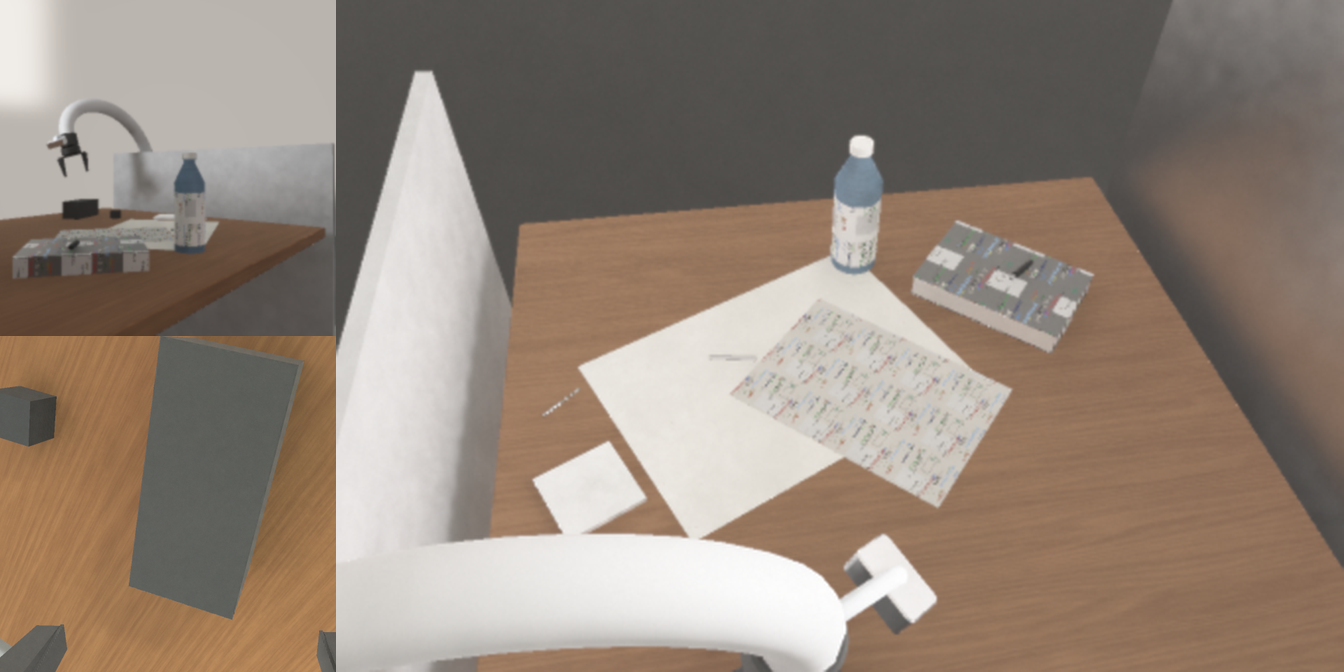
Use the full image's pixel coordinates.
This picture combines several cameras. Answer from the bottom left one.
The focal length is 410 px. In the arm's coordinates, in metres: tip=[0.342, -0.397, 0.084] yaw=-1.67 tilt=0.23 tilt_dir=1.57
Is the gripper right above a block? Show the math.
Block: at (22, 415)
Going straight down, the gripper lands at: (244, 520)
Offset right in the picture ≈ -0.151 m
Offset up in the picture ≈ 0.042 m
Picture right, in the arm's axes = (cos(yaw), sin(yaw)) = (cos(-1.67), sin(-1.67)) = (-0.099, -0.995)
Picture up, in the arm's axes = (-sin(yaw), cos(yaw)) = (0.995, -0.099)
Move = offset right × picture right + offset up × picture up = -0.151 × (-0.099, -0.995) + 0.042 × (0.995, -0.099) = (0.057, 0.146) m
Goal = tip + move = (0.342, -0.397) + (0.057, 0.146) = (0.399, -0.251) m
Distance to move = √(0.057² + 0.146²) = 0.157 m
Lined up (within 0.02 m)? 0.157 ≥ 0.02, so no
